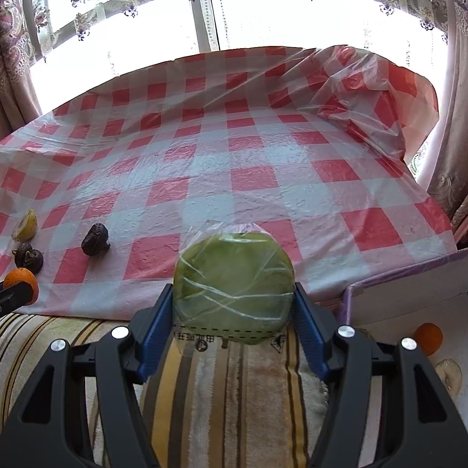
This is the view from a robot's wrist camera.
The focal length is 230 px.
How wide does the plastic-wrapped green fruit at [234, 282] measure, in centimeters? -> 6 centimeters
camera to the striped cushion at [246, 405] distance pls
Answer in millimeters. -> 113 millimeters
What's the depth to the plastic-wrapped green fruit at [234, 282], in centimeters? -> 10 centimeters
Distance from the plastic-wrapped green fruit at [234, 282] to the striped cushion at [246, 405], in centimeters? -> 9 centimeters
